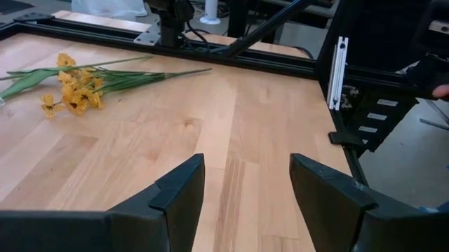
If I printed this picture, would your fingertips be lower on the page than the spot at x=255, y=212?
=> no
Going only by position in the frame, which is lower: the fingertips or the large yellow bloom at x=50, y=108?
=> the fingertips
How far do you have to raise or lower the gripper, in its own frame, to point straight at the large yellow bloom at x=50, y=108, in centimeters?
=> 3.5 down
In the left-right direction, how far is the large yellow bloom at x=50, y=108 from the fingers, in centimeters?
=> 28.6 to the left
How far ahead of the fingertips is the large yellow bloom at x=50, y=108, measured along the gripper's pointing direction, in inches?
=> 9.6
